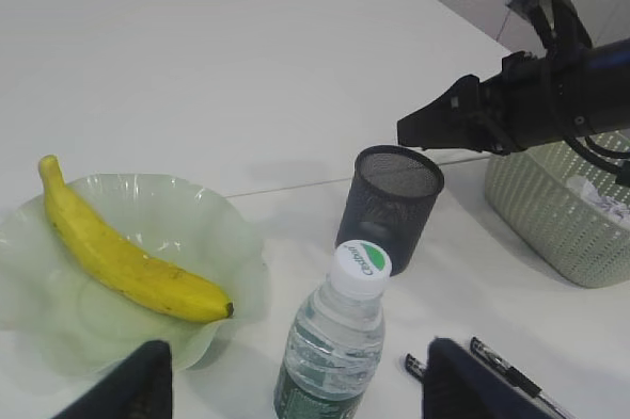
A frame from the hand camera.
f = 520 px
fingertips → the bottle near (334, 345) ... 18 cm.
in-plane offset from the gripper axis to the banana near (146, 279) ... 12 cm to the left, 11 cm down.
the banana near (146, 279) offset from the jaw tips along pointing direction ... 29 cm.
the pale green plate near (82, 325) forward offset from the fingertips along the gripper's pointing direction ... 27 cm.
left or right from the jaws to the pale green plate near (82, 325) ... Left.
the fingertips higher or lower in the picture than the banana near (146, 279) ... Lower.
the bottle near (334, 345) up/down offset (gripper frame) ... 9 cm down.
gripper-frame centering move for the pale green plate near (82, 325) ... 17 cm to the left, 15 cm down.
